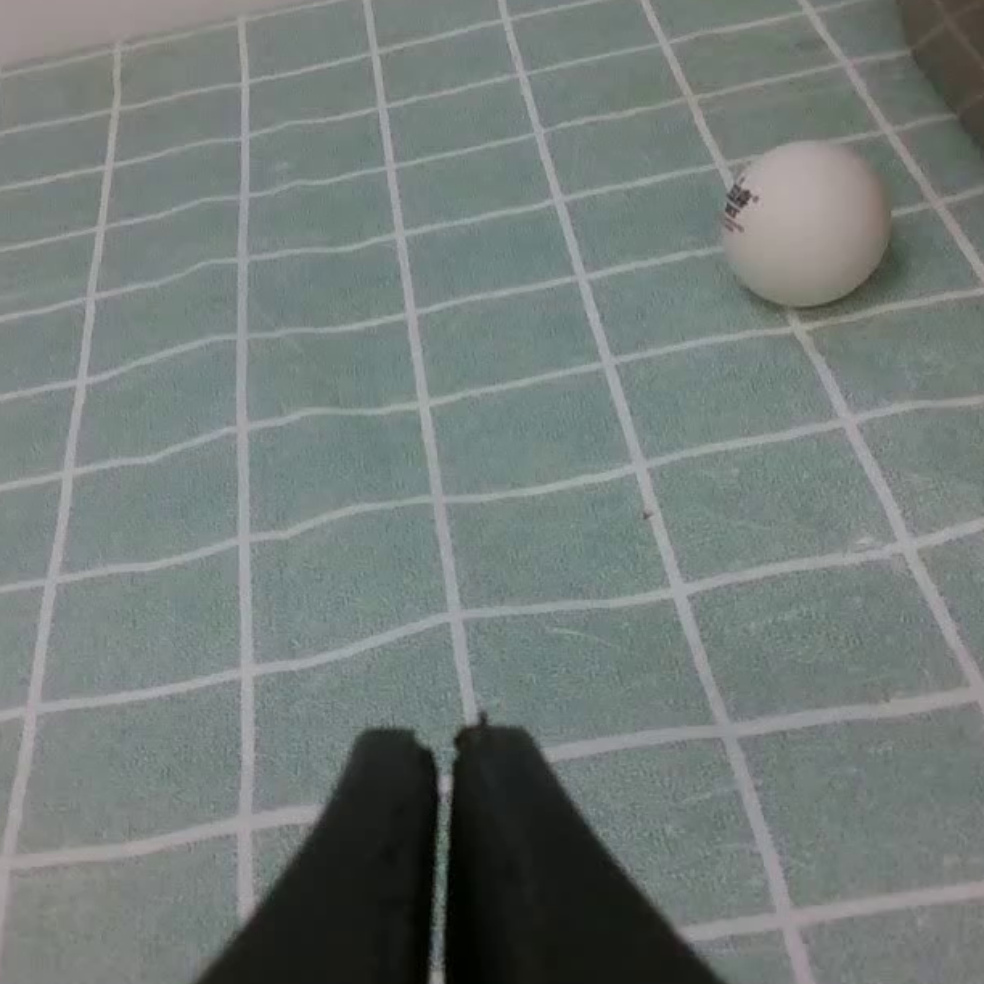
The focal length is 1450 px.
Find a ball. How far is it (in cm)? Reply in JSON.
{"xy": [807, 208], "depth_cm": 34.6}
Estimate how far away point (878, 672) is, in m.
0.281
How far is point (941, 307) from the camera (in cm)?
35.6
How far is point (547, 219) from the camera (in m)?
0.415
